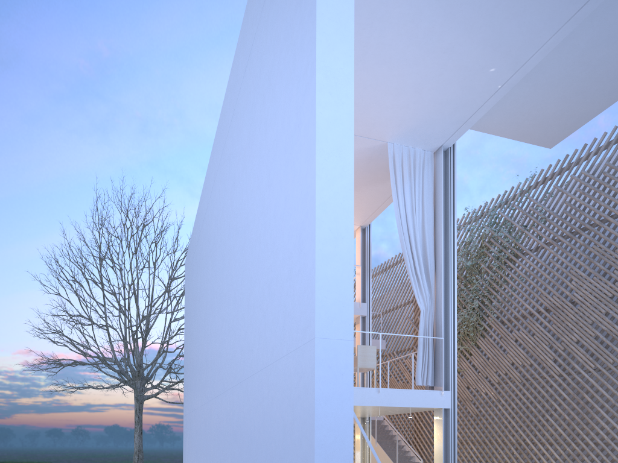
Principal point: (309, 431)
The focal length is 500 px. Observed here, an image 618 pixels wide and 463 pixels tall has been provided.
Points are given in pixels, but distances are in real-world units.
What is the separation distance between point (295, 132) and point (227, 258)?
2.17 meters

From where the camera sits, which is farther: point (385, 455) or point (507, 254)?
point (385, 455)

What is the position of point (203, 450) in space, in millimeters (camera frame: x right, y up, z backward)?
(-1338, -250, -6308)

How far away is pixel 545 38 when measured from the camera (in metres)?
3.47

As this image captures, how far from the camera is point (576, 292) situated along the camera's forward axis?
5402 millimetres

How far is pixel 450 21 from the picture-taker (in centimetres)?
333

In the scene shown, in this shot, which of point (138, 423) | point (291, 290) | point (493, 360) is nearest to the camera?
point (291, 290)

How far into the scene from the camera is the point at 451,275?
4723mm

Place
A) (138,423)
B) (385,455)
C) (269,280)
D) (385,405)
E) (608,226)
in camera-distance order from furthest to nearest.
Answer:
(138,423) → (385,455) → (608,226) → (385,405) → (269,280)

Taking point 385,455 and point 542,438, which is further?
point 385,455

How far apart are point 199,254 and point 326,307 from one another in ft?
17.7

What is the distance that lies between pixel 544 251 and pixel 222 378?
4076 mm

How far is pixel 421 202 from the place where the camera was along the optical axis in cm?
480

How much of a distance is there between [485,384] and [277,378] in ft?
14.7

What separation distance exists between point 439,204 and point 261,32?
2.15 meters

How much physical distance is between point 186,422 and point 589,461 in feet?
20.8

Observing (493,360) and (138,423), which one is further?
(138,423)

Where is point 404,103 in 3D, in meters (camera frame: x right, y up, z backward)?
(0.80, 2.73, -4.14)

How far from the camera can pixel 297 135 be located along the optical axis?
2559 mm

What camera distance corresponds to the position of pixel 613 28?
3.65 metres

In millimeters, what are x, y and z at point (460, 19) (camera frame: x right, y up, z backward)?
(1014, 2750, -3316)

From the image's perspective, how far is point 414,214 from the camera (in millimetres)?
4718

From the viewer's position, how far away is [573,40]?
12.3 feet
